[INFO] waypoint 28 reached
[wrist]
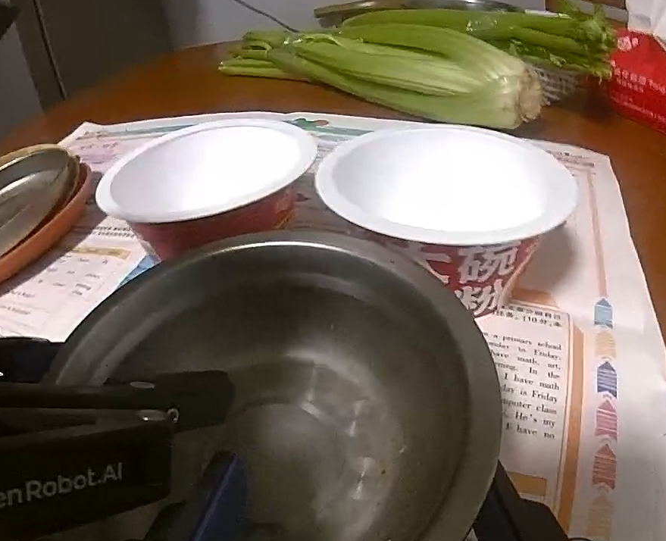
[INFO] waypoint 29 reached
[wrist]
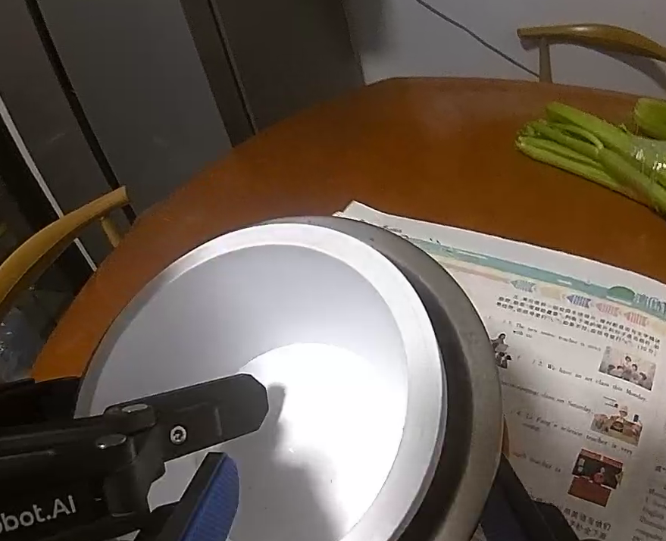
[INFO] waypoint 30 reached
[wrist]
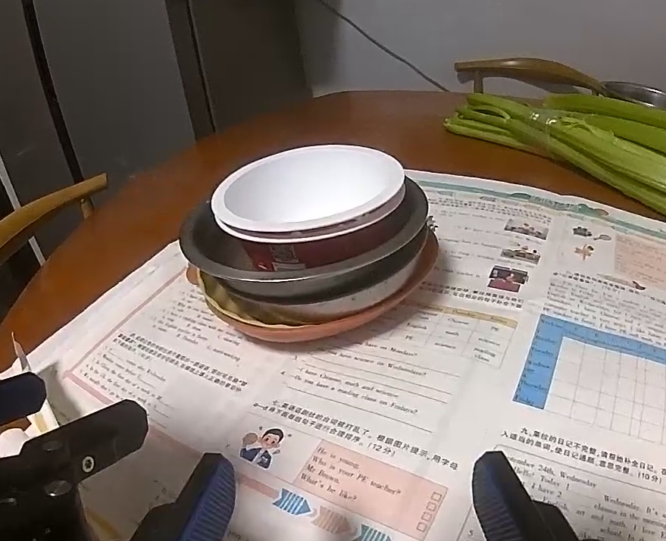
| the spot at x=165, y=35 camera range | 88 cm |
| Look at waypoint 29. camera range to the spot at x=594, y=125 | 37 cm |
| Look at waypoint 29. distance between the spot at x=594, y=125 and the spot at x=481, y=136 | 14 cm |
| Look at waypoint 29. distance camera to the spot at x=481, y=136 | 48 cm |
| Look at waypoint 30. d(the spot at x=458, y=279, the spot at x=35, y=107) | 136 cm |
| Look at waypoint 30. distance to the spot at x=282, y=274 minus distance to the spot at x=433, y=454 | 3 cm |
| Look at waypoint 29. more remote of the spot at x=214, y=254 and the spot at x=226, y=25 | the spot at x=226, y=25 |
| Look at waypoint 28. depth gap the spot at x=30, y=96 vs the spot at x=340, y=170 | 67 cm |
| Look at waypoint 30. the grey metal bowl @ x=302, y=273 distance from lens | 23 cm |
